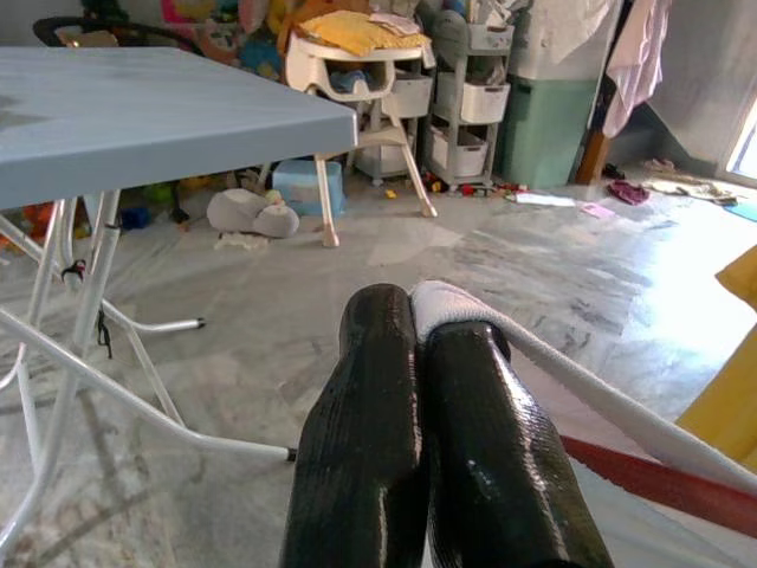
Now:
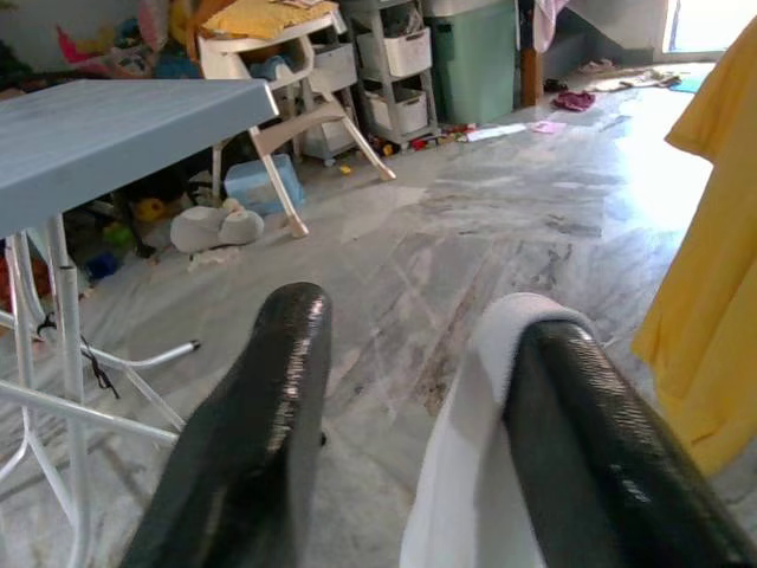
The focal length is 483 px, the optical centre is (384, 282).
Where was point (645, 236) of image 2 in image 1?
[664, 348]
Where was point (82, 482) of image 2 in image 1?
[58, 433]
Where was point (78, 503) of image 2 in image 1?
[49, 450]
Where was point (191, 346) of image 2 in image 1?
[196, 323]
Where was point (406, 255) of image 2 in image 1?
hidden
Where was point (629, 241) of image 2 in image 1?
[648, 349]
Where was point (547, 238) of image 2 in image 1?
[567, 320]
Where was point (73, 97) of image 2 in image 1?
[167, 66]
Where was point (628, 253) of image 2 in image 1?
[644, 361]
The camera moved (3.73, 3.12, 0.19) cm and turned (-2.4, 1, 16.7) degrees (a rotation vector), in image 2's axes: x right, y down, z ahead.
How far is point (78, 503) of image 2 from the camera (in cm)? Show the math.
Same point in image 1: (49, 450)
Lens distortion: small
Corrected for the turn = (49, 450) rotated by (2.4, -1, -16.7) degrees = (102, 519)
Disparity in x = 102 - 78 = 24 px
Pixels from centre = 102 - 384 = -282 px
Depth = (focal length · move right - pixels from centre · move ahead) / disparity = (483 · 3.73 - (-282) · 0.19) / 24 = (1801.59 - (-53.58)) / 24 = 1855.17 / 24 = 77.3 cm
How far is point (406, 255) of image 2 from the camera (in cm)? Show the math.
Same point in image 1: hidden, so can't triangulate
Depth ≈ 153.3 cm
